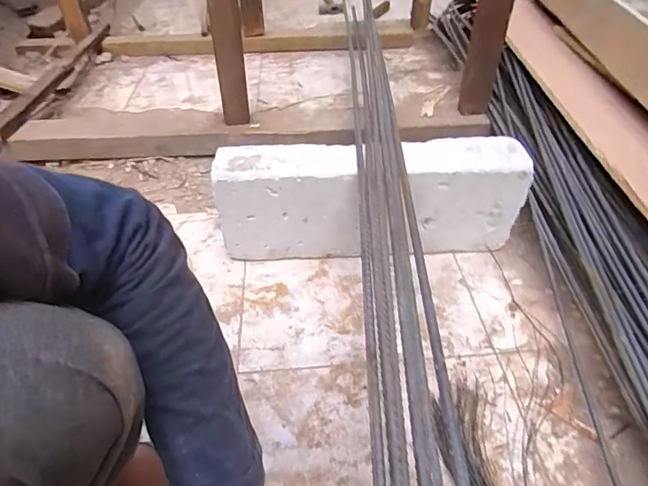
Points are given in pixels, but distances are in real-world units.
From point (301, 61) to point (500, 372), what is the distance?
134.0cm

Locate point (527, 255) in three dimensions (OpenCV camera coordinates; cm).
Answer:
(39.4, 2.4, 86.1)

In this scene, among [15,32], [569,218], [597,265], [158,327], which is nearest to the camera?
[158,327]

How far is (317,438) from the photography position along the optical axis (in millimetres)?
600

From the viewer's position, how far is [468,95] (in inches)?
45.49

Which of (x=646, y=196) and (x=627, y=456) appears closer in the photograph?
(x=627, y=456)

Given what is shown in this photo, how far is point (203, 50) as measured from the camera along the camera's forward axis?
170.6cm

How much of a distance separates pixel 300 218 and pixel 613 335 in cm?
51.1

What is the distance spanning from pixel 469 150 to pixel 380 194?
20.7cm

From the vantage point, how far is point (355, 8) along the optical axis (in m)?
1.873

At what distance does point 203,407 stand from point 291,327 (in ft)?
1.505

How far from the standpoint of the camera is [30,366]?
0.627 feet

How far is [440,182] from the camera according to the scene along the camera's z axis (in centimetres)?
73.4

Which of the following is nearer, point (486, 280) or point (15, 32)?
point (486, 280)

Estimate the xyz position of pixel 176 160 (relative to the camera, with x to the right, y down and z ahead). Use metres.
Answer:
(-0.379, -0.211, 1.142)

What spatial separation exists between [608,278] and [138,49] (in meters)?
1.735

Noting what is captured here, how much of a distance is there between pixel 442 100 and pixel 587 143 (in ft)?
1.786

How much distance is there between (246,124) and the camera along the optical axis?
1129 mm

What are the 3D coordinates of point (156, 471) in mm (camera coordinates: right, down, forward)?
(-186, 255, 495)

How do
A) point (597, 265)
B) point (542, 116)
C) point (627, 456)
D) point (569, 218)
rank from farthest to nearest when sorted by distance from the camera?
1. point (542, 116)
2. point (569, 218)
3. point (597, 265)
4. point (627, 456)

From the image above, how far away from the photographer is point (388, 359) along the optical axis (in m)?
0.441

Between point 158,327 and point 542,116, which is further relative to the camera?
point 542,116

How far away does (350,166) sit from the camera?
2.387ft
